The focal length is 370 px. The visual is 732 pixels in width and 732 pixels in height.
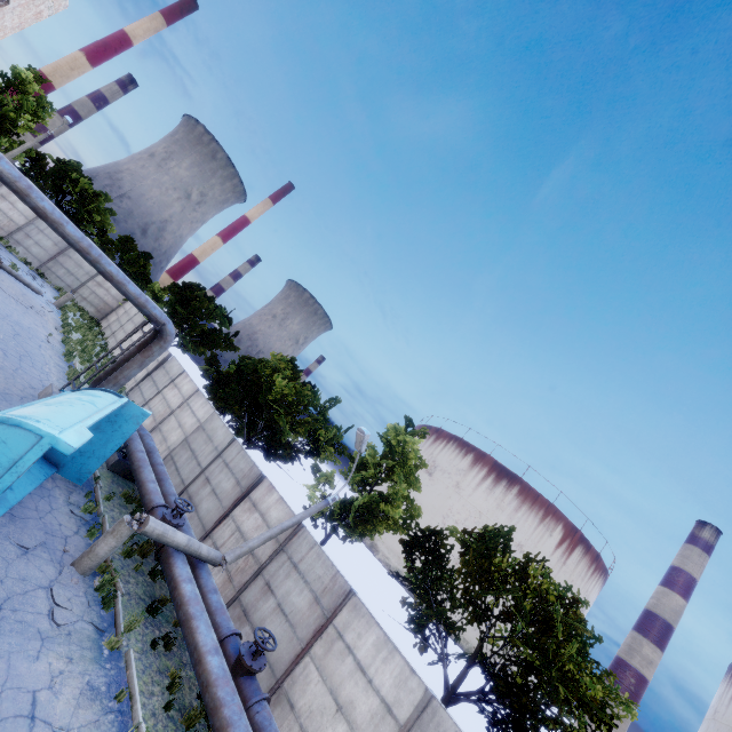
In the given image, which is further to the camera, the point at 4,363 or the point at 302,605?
the point at 4,363

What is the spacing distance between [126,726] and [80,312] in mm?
35219

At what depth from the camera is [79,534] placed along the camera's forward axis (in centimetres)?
955

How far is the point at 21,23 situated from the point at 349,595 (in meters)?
28.1

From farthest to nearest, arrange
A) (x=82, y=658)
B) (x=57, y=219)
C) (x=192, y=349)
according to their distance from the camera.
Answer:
1. (x=192, y=349)
2. (x=57, y=219)
3. (x=82, y=658)

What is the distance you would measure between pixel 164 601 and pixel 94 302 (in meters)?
35.4

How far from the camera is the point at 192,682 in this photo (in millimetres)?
8594

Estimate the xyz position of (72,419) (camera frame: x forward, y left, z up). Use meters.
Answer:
(7.60, 6.09, -1.10)

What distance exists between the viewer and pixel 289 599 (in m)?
10.8

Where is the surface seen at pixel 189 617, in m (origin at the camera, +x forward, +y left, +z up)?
(8.41, 4.06, -5.77)

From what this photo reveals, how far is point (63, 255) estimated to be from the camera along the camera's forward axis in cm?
3250

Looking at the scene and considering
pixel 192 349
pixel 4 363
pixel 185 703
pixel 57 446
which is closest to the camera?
pixel 57 446

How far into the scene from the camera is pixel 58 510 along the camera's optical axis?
31.7 feet

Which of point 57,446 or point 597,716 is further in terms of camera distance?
point 597,716

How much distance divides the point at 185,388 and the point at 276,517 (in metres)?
11.7

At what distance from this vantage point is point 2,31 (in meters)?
16.7

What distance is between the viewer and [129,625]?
814cm

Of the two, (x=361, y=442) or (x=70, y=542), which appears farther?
(x=361, y=442)

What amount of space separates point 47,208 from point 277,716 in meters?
15.7

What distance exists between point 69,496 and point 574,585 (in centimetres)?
8612

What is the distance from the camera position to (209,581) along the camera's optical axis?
33.0 ft

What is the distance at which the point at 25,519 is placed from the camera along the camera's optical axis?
27.7ft

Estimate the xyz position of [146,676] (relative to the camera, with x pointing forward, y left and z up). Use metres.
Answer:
(7.71, 4.62, -6.55)
